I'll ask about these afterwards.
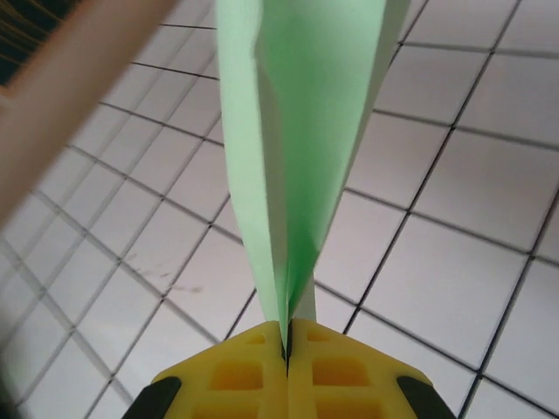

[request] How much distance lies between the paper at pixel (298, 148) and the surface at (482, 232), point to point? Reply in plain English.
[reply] ~26.7 cm
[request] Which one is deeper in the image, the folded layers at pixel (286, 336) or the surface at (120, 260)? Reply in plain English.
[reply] The surface at (120, 260) is farther.
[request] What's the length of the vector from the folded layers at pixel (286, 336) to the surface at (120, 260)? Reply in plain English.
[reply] I get 42.9 cm.
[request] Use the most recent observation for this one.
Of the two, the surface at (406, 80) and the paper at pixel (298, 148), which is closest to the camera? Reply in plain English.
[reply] The paper at pixel (298, 148) is the nearer one.
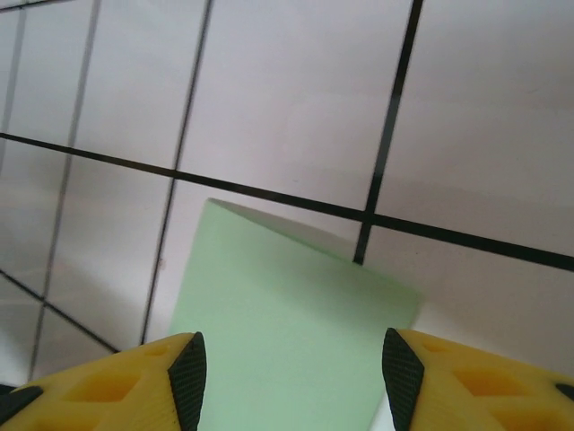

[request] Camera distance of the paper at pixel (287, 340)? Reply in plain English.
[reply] 13.6 cm from the camera.
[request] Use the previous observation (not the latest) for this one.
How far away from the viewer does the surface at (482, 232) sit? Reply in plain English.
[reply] 28.6 cm from the camera.
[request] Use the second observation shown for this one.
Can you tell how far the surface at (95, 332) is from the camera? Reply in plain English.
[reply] It's 20.0 cm away.
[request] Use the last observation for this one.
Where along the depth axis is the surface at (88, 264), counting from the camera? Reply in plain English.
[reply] Around 20.7 cm.
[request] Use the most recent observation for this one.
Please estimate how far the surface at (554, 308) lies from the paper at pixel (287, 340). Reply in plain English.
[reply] Straight line: 8.6 cm.
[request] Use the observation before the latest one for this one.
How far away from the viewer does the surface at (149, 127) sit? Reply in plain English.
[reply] I'd say 55.1 cm.
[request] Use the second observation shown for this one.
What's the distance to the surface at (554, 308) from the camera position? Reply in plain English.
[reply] I'd say 9.5 cm.
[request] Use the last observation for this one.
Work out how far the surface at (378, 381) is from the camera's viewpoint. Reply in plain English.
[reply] Roughly 11.8 cm.
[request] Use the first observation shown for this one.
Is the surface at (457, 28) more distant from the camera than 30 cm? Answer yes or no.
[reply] Yes.
